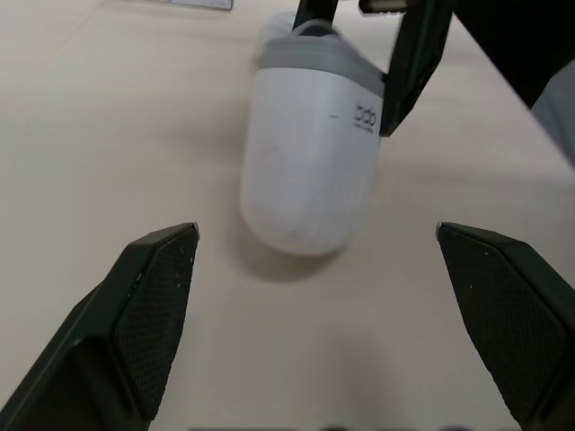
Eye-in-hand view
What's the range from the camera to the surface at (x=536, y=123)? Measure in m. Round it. 0.31 meters.
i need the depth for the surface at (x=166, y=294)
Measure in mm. Its depth is about 77 millimeters.
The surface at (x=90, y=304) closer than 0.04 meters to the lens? No
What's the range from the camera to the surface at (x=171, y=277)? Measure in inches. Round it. The camera is 3 inches from the surface at (x=171, y=277).
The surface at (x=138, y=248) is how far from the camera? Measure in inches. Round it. Approximately 3 inches.
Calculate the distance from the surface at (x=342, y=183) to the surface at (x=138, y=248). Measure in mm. About 96 millimeters.
